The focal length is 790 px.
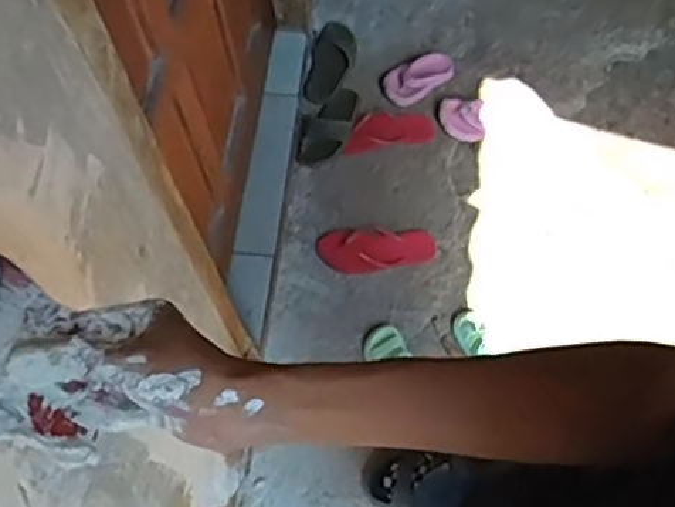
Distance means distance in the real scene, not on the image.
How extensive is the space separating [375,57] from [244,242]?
2.022ft

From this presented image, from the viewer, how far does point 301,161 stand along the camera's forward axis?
1.786 metres

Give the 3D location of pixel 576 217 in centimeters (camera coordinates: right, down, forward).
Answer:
(55.3, -8.2, 180.4)

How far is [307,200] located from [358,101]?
284 millimetres

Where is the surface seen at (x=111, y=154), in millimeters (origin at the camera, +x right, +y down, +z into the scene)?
(-205, -90, 731)

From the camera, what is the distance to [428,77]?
1.871 m

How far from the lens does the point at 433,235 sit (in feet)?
5.710

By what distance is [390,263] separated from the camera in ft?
5.502

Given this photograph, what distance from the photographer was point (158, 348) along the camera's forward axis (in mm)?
452

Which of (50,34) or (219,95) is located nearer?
(50,34)

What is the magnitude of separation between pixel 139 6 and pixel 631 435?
0.835 m

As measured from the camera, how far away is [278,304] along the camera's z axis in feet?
5.338

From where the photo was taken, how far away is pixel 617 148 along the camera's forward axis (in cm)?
189.2

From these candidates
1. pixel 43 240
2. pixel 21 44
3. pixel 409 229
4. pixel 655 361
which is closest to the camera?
pixel 655 361

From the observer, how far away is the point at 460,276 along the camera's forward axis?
5.556 feet

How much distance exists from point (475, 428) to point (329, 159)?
1.347 m

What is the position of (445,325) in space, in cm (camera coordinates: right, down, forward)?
(22.7, 15.0, 163.8)

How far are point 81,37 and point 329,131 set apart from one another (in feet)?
3.788

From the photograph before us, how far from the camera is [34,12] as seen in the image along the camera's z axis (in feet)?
1.865

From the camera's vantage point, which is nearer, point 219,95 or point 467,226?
point 219,95

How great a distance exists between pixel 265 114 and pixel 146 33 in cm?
73.6

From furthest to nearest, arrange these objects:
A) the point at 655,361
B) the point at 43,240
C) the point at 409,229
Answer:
1. the point at 409,229
2. the point at 43,240
3. the point at 655,361

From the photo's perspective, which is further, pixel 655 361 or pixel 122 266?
pixel 122 266
